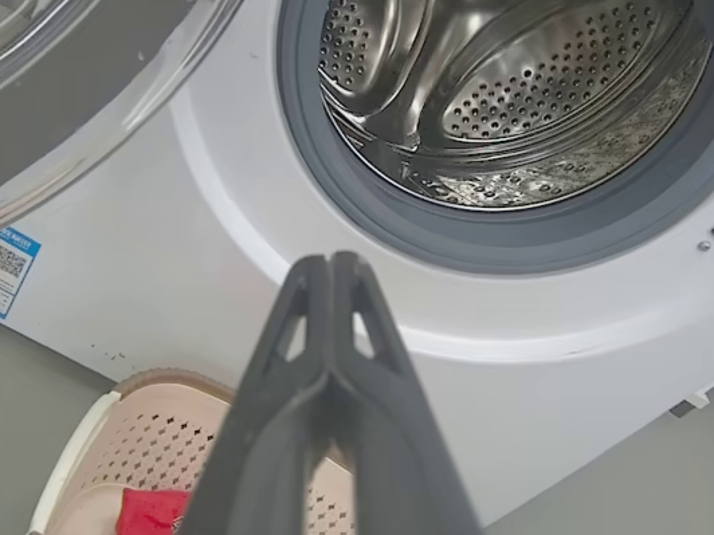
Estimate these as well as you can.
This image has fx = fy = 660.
Query: How far back from the lens is the point at (309, 8) in cm?
Result: Maybe 44cm.
Query: How far back from the lens is the point at (544, 476) in cm?
Result: Maybe 67cm.
Query: How far back from the lens is the point at (514, 464) in cm?
Result: Maybe 66cm.
Query: How far back from the lens is the point at (77, 333) in cm?
Result: Maybe 61cm.
Query: How far back from the lens is the point at (167, 310) in cm?
Result: Maybe 58cm.
